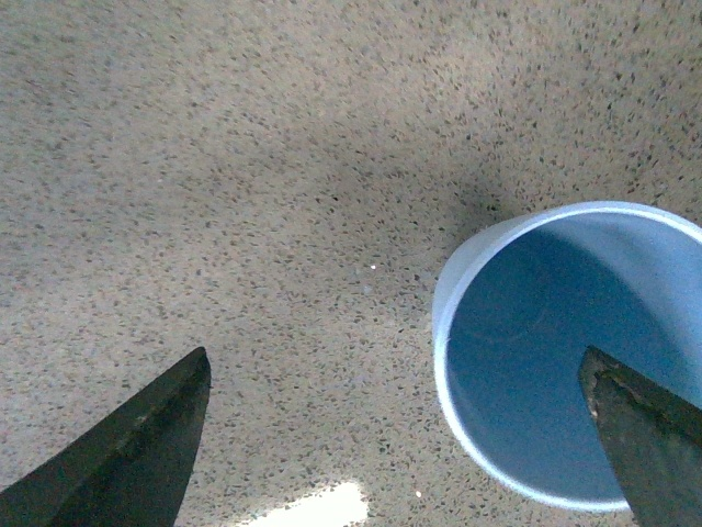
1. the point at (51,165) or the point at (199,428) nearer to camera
the point at (199,428)
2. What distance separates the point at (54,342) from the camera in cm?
23.0 cm
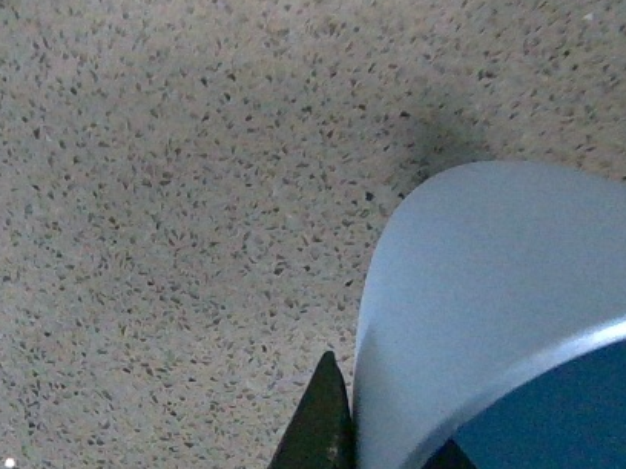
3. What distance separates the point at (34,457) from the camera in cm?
20.4 cm
